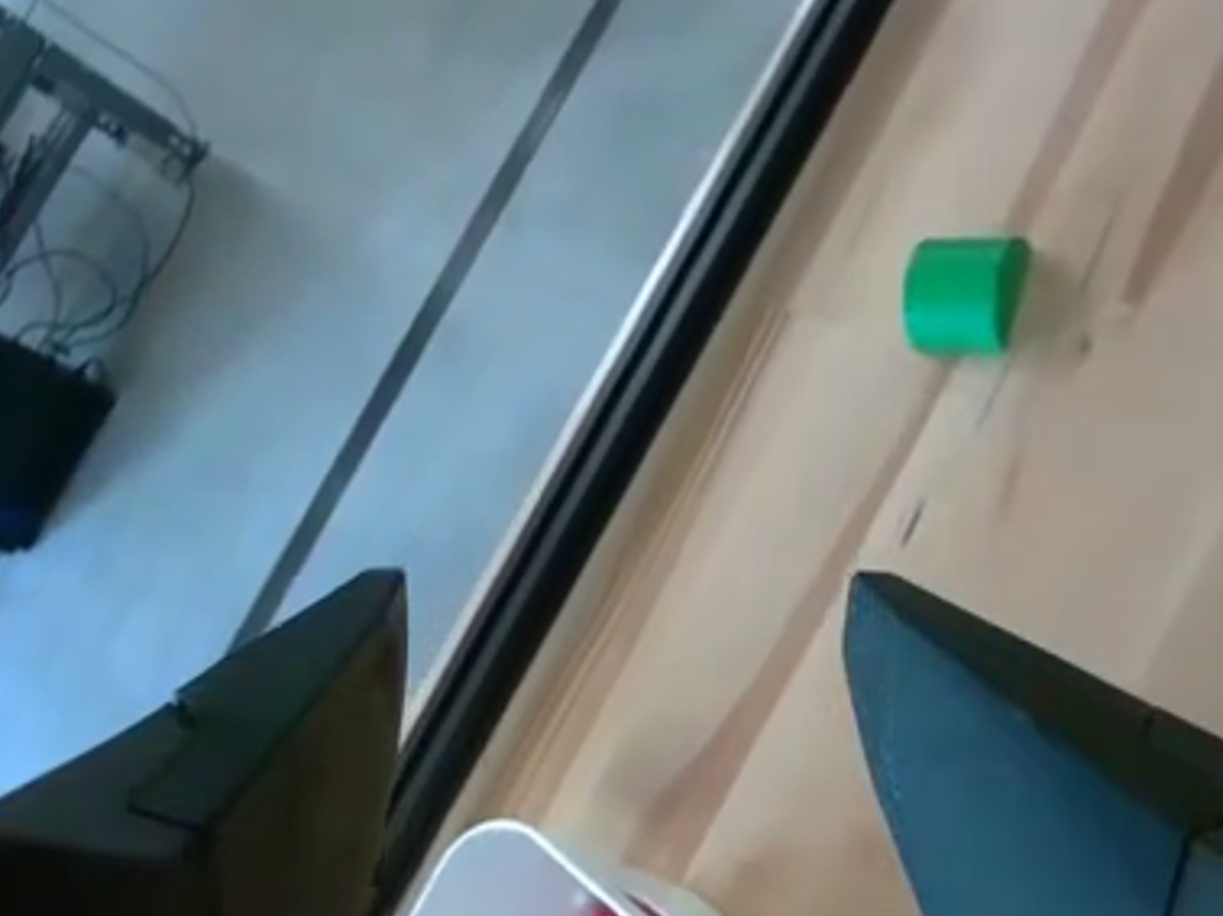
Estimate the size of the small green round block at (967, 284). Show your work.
True span ~ 3.7 cm
Edge pixels: (967, 237), (967, 354)
Apparent span = 354 - 237 = 117 px
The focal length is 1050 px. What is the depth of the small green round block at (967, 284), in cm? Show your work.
Distance = focal length * true span / apparent span = 1050 * 3.7 / 117 = 33.2 cm
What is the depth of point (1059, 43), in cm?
36.1
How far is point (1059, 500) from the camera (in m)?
0.30
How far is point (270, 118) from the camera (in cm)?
283.3
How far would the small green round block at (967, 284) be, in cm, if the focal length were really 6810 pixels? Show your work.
Distance = focal length * true span / apparent span = 6810 * 3.7 / 117 = 215.4 cm
